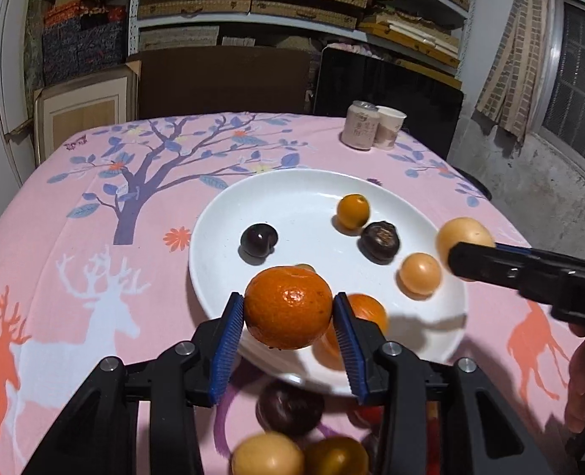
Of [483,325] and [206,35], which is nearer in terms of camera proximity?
[483,325]

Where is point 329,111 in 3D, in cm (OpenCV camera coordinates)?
(18.6, -62.9, 117.7)

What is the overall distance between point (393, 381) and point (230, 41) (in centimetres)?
137.9

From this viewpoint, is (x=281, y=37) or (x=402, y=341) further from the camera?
(x=281, y=37)

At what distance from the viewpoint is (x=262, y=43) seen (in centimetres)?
103.1

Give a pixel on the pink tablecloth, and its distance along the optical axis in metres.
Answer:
[80,254], 0.197 metres

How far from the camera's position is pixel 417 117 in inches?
50.39

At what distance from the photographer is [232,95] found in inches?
42.93

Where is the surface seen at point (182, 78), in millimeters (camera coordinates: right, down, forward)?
(-509, -741, 966)

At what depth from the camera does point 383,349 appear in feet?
0.248

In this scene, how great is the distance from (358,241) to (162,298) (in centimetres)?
20.0

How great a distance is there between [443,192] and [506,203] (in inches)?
49.06

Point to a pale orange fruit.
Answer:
[421,275]

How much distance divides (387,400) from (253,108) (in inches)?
51.45

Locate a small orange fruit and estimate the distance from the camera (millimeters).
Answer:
(353, 211), 262 millimeters

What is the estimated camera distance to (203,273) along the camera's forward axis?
18.2 centimetres

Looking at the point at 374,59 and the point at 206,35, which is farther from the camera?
the point at 374,59

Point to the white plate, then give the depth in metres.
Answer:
(291, 194), 0.298 metres

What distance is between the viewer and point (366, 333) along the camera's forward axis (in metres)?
0.088

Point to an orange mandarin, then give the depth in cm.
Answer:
(289, 306), 10.8 cm

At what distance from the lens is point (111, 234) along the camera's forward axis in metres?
0.226

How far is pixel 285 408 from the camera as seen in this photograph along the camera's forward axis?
132 mm
